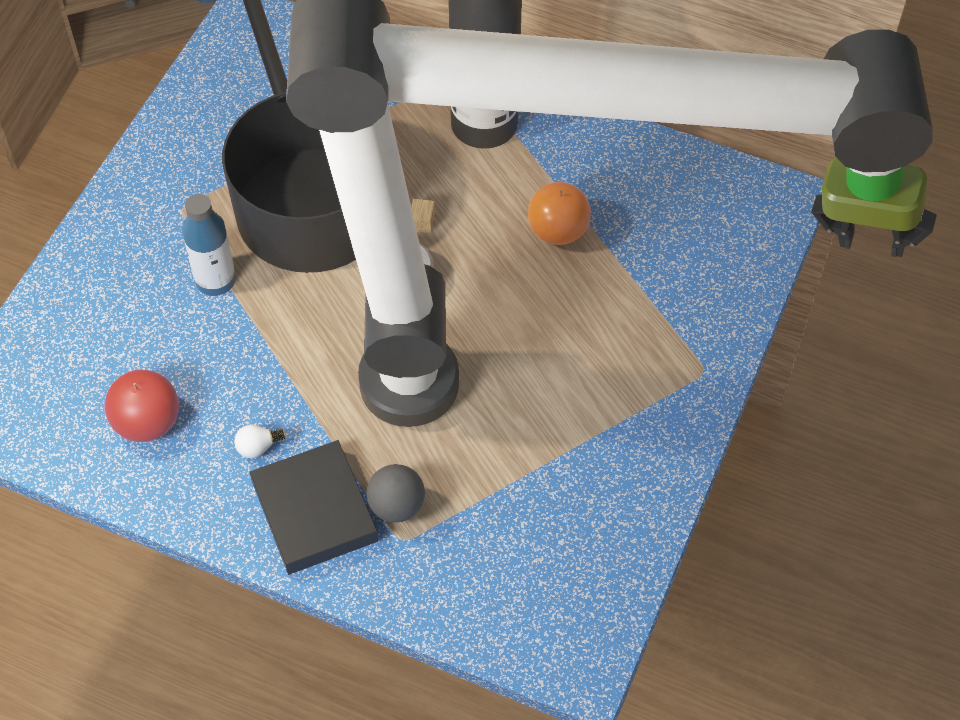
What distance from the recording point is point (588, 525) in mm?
1900

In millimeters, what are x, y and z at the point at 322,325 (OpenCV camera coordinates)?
(-191, -42, 2040)

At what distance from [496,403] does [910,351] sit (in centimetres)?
116.7

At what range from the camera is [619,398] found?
198.7 cm

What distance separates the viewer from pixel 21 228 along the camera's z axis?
3.029m

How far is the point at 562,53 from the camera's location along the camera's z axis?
150.0 centimetres

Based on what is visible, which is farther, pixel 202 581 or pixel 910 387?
pixel 910 387

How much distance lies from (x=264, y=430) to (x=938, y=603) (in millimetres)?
1248

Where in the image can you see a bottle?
[207,247]

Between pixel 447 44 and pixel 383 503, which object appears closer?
pixel 447 44

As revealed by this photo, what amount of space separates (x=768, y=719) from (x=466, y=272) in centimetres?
92.5

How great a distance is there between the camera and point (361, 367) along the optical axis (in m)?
1.968

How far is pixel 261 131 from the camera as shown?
6.929 ft

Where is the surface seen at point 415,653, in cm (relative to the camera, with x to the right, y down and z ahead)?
(-7.0, 31.9, 183.0)

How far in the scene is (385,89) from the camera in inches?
58.13

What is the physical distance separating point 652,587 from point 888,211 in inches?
19.50

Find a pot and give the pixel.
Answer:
[283,177]

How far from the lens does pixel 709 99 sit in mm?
1515

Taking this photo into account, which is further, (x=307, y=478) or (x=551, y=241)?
(x=551, y=241)
